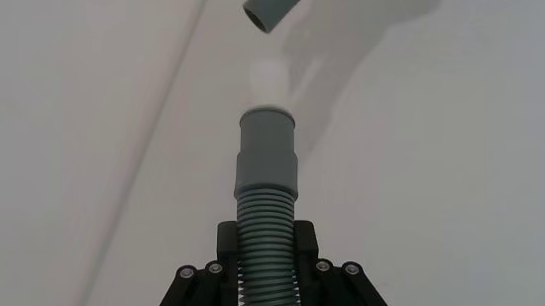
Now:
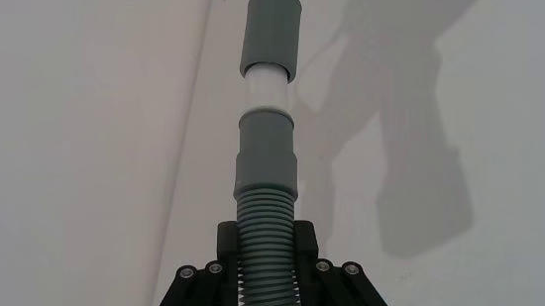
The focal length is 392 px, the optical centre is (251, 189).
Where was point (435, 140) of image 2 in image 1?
[441, 159]
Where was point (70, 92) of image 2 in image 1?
out of view
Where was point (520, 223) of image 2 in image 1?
[507, 267]
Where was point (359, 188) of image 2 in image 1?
[349, 186]
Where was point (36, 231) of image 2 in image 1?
out of view
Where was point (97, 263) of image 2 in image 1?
[33, 188]
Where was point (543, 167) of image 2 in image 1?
[543, 218]
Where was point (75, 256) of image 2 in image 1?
[10, 173]
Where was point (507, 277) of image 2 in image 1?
out of view
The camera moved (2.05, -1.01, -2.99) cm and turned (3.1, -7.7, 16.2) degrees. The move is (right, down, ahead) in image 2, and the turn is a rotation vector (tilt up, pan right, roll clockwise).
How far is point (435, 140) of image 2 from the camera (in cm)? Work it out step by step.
Same point in image 1: (441, 159)
Lens distortion: small
Without the rotation = (441, 159) rotated by (-3.1, 7.7, -16.2) degrees = (494, 115)
Parallax in x = 494 - 435 = 59 px
Pixels from centre = 494 - 251 = 243 px
Depth = (focal length * move right - pixels from centre * move ahead) / parallax = (392 * 2.05 - 243 * (-2.99)) / 59 = (803.6 - (-726.57)) / 59 = 1530.17 / 59 = 25.9 cm
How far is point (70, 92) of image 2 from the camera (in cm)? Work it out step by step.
Same point in image 1: out of view, so can't triangulate
Depth ≈ 42.8 cm
